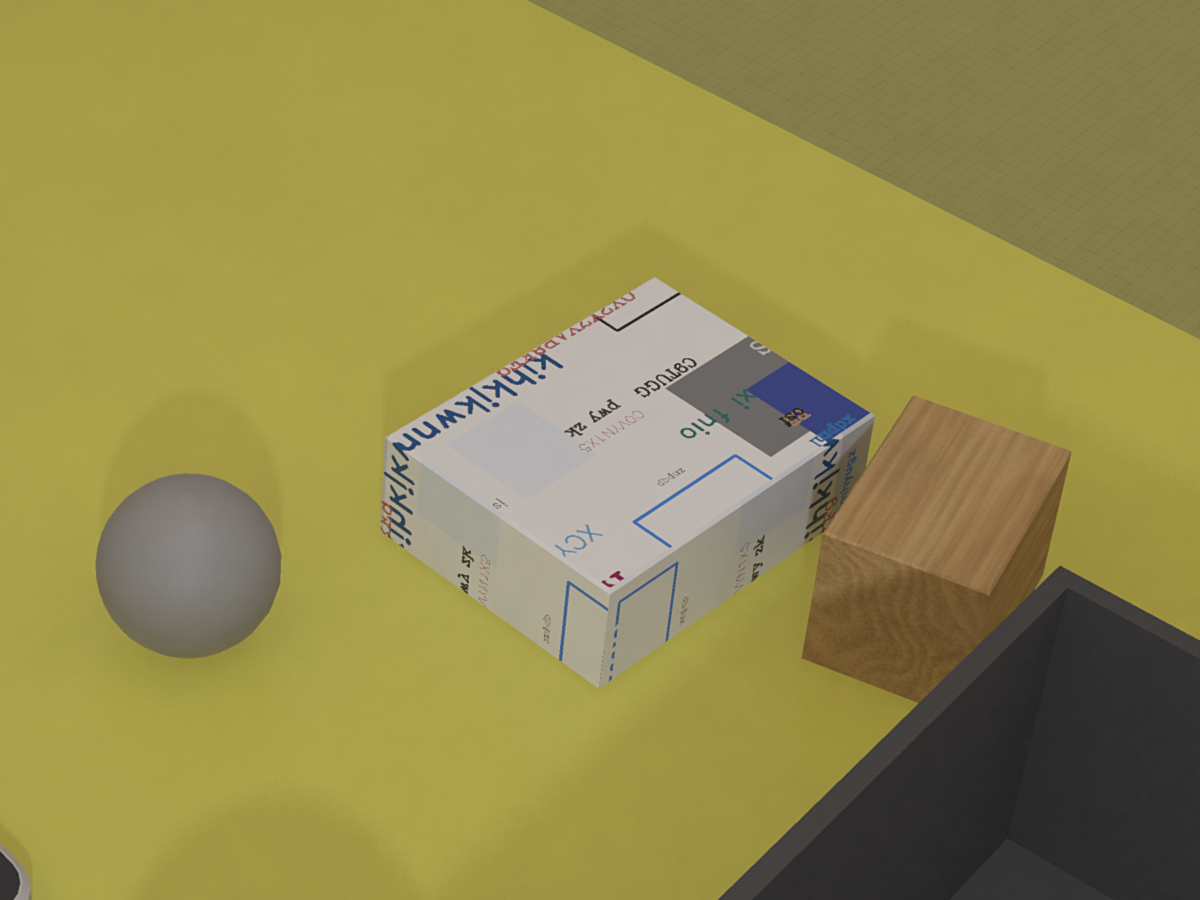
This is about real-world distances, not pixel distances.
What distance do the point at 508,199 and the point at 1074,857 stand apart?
260mm

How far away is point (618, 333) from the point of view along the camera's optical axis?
748mm

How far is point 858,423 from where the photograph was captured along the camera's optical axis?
2.397ft

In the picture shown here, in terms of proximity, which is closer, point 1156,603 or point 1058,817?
point 1058,817

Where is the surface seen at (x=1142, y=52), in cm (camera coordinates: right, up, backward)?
(37.9, 27.8, -223.7)

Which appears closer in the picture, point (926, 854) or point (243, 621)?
point (926, 854)

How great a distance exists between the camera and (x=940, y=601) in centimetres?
68.4

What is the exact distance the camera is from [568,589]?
691 millimetres

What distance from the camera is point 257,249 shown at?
2.658 feet

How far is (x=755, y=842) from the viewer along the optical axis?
66.9cm

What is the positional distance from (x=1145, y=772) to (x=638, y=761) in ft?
0.36

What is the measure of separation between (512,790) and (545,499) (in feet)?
0.22

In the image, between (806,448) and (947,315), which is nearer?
(806,448)

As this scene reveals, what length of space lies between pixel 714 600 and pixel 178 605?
124 millimetres

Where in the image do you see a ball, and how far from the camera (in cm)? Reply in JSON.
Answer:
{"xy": [188, 565], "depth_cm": 67.0}

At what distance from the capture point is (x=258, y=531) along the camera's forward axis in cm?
68.1

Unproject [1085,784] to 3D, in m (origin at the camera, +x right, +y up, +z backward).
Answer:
(0.099, -0.068, -0.650)

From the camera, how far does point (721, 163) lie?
0.86m

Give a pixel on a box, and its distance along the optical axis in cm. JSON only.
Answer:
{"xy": [623, 478], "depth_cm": 70.9}
